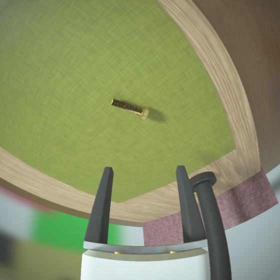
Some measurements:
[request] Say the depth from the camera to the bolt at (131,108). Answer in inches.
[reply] 6.9in.
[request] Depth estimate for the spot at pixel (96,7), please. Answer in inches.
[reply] 3.6in.
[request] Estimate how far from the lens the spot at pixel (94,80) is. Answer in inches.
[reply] 6.1in.
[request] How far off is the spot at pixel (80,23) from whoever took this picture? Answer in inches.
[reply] 4.0in.
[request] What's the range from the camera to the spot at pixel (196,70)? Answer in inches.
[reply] 6.0in.
